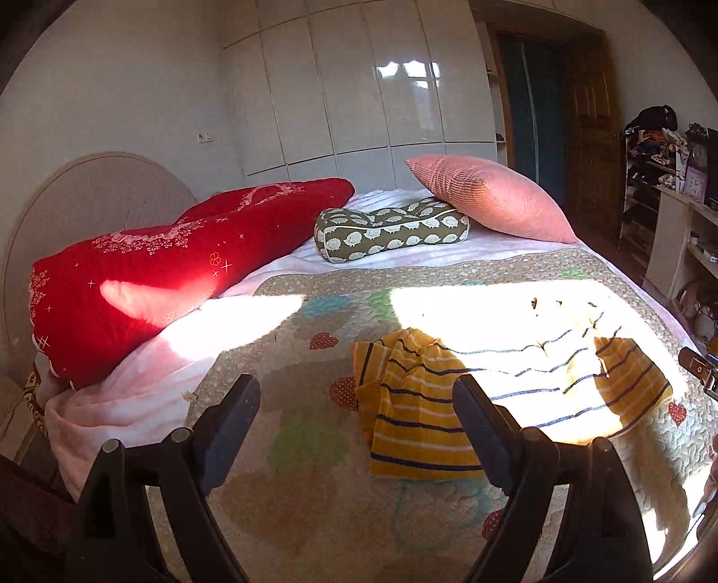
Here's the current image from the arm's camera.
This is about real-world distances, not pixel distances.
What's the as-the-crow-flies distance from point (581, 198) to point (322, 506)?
Approximately 3.19 metres.
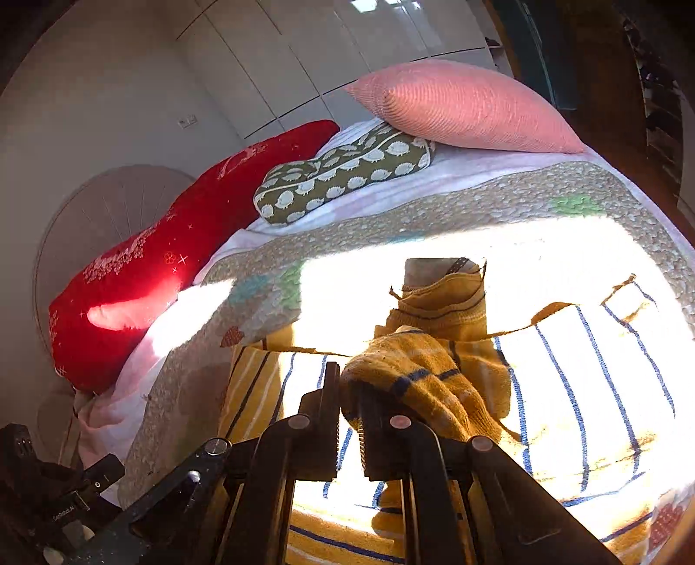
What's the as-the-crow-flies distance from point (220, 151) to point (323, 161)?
Approximately 1.76 metres.
